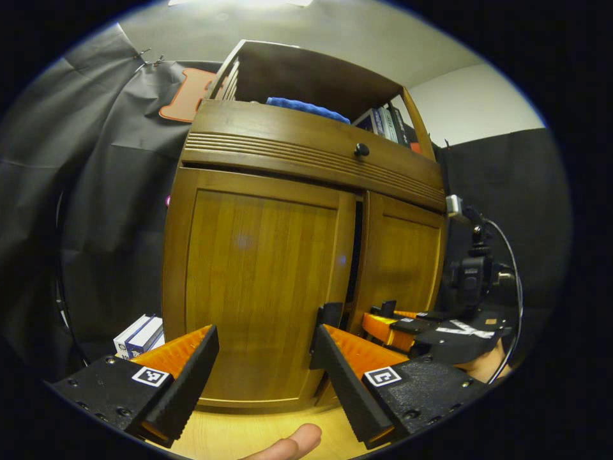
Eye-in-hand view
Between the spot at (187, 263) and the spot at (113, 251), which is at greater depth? The spot at (113, 251)
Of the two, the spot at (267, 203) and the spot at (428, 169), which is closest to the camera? The spot at (267, 203)
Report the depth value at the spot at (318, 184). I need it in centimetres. 29.7 cm
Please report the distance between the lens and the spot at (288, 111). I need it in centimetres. 29.4 cm
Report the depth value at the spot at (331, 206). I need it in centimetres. 29.7 cm
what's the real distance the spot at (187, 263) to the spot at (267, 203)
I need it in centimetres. 13.7 cm
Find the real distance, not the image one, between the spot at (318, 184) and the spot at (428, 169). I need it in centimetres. 30.4 cm
